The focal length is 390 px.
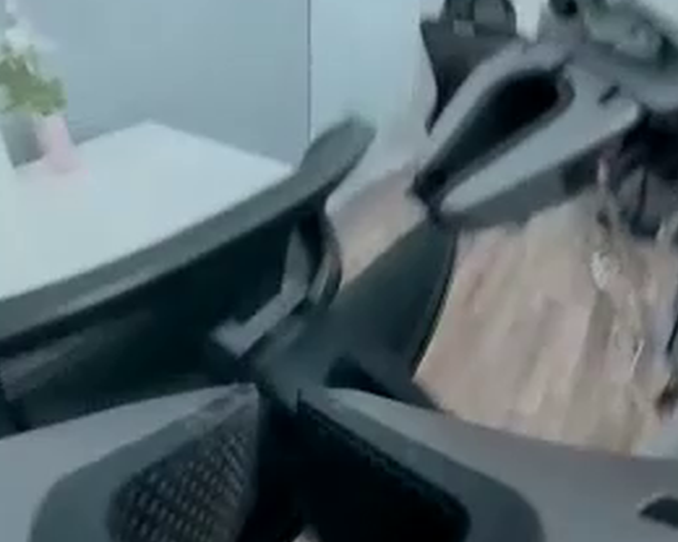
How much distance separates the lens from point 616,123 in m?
0.144

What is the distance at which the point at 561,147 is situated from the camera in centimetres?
15.5

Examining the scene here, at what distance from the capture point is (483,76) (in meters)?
0.206

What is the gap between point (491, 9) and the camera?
124.6 centimetres

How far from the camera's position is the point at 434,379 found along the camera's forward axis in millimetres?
1318

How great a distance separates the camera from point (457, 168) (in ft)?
0.678

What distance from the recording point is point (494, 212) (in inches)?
6.64

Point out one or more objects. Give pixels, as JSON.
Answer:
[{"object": "backrest", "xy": [147, 300]}]

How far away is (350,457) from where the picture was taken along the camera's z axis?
3.36 inches
